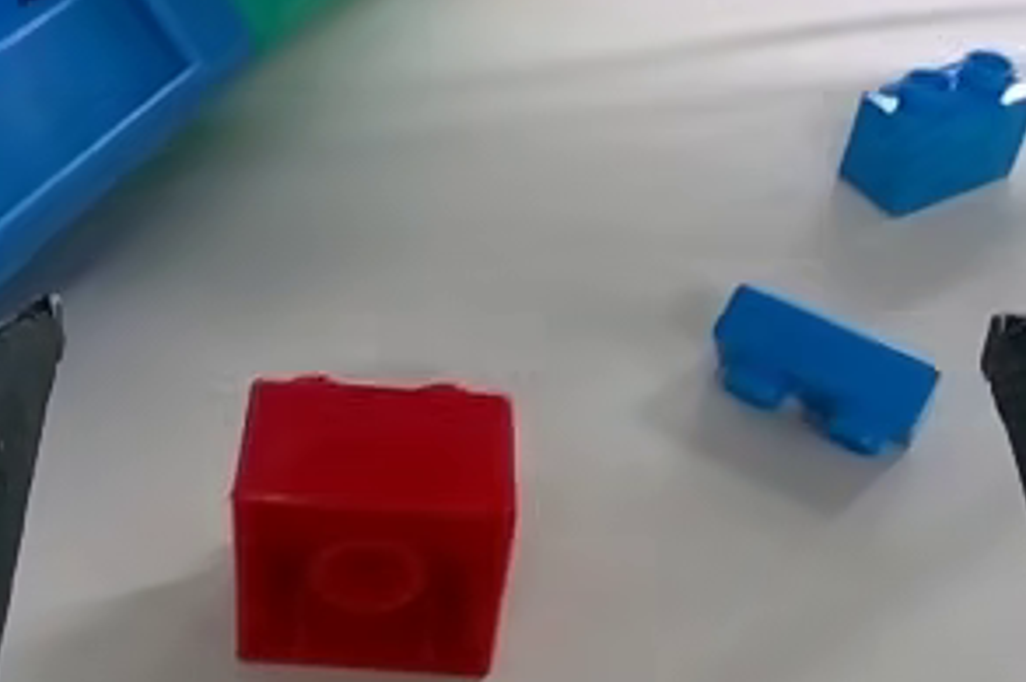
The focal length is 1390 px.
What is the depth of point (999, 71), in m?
0.25
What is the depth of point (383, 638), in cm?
16.3
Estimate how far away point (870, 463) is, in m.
0.20
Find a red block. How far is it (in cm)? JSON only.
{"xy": [372, 526], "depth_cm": 15.2}
